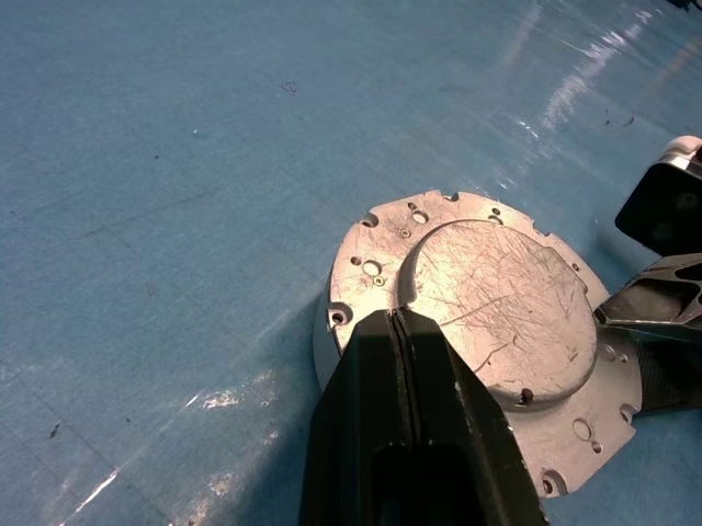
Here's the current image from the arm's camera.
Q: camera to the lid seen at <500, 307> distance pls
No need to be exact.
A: 11 cm.
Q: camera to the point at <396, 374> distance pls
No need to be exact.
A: 7 cm.
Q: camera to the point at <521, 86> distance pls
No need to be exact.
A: 31 cm.
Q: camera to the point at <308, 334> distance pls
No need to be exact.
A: 15 cm.
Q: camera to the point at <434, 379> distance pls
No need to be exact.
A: 7 cm.
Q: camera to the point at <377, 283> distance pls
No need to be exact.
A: 11 cm.
